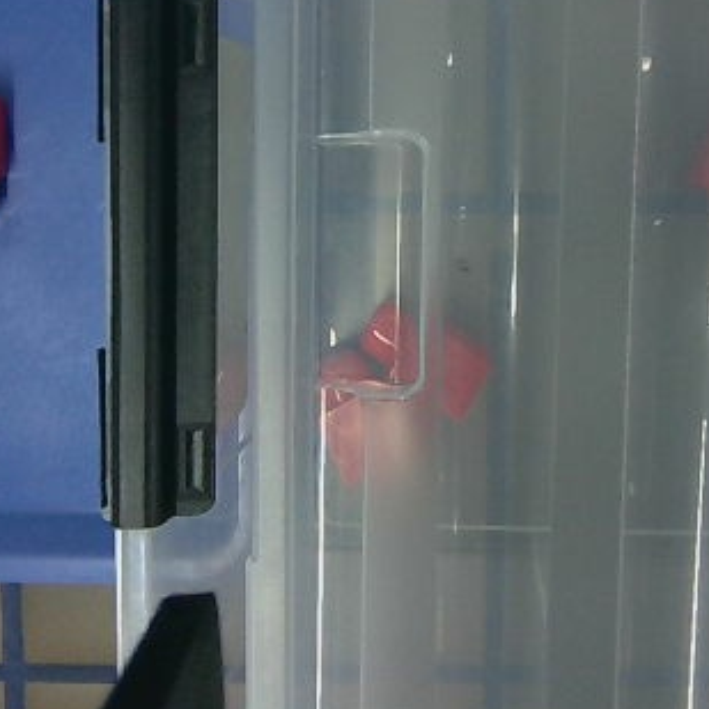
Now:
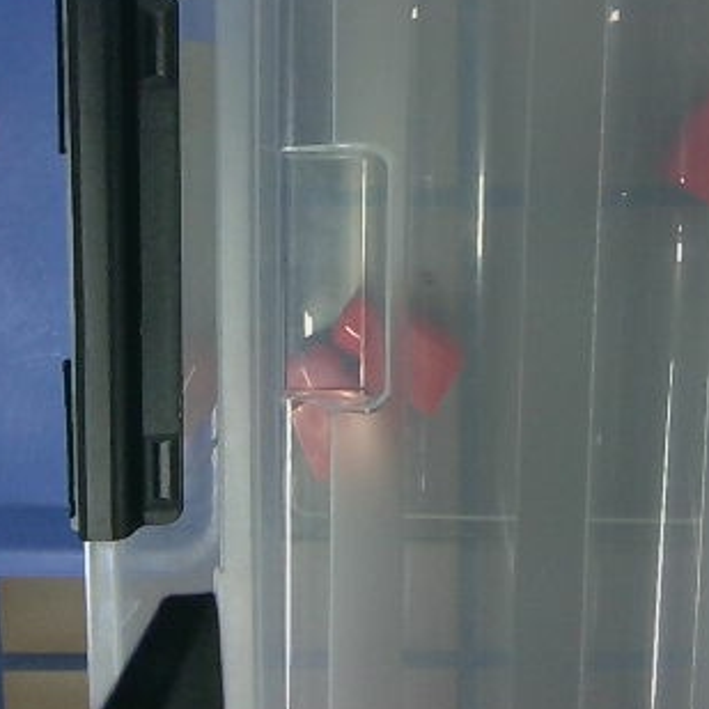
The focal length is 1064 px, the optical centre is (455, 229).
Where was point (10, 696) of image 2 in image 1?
[31, 708]
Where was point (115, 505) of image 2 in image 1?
[148, 492]
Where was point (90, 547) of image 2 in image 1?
[122, 535]
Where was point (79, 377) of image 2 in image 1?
[114, 363]
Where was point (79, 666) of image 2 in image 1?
[102, 678]
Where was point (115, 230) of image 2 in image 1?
[153, 217]
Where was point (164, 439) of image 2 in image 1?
[197, 428]
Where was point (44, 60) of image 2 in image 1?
[78, 68]
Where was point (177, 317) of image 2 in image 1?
[212, 305]
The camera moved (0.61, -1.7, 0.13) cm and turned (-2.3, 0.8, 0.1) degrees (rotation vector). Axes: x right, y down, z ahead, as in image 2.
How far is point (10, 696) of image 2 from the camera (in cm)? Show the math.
Match in image 1: (31, 708)
Lens distortion: small
Corrected for the turn = (31, 708) rotated by (2.3, -0.8, -0.1) degrees = (22, 661)
Disparity in y = 661 - 696 = -35 px
Pixels from centre = 661 - 229 = 432 px
Depth = (focal length * move down - pixels from centre * move ahead) / disparity = (1064 * (-1.7) - 432 * 0.13) / (-35) = (-1808.8 - 56.16) / (-35) = -1864.96 / (-35) = 53.3 cm
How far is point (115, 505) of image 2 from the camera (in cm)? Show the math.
Match in image 1: (148, 492)
Lens distortion: small
Corrected for the turn = (148, 492) rotated by (2.3, -0.8, -0.1) degrees = (135, 449)
Disparity in y = 449 - 505 = -56 px
Pixels from centre = 449 - 229 = 220 px
Depth = (focal length * move down - pixels from centre * move ahead) / disparity = (1064 * (-1.7) - 220 * 0.13) / (-56) = (-1808.8 - 28.6) / (-56) = -1837.4 / (-56) = 32.8 cm
